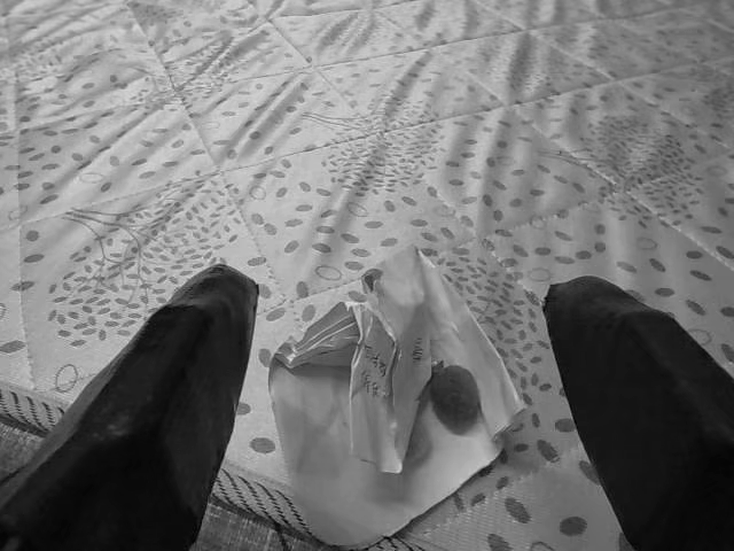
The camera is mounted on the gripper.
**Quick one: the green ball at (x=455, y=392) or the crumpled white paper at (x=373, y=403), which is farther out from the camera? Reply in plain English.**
My answer is the green ball.

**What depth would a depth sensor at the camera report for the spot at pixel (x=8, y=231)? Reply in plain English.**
Roughly 230 mm from the viewpoint.

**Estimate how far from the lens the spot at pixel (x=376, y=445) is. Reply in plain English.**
140 mm.

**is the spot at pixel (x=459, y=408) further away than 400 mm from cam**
No

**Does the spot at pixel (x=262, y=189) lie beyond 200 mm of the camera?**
Yes

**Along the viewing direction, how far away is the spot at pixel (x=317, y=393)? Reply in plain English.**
Roughly 159 mm from the viewpoint.

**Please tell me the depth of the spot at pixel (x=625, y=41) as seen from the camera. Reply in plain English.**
Depth: 412 mm.

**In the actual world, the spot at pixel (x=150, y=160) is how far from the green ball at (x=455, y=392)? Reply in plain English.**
It comes to 219 mm.

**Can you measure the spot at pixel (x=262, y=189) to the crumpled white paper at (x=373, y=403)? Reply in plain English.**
About 152 mm, straight-line.

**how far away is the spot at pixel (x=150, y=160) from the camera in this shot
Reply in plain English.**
Around 272 mm.

